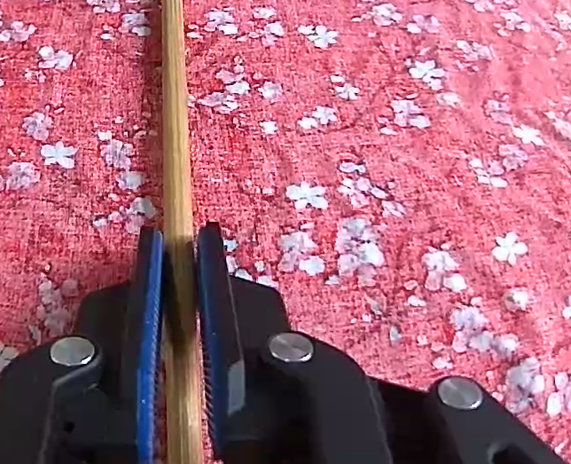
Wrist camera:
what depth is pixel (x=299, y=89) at 162mm
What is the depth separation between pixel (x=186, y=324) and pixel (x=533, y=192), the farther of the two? 37mm
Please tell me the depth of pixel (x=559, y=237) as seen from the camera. 146mm
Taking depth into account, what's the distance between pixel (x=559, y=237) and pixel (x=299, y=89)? 91mm
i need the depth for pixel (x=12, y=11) 166mm
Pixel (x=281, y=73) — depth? 165mm
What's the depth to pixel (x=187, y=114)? 153mm
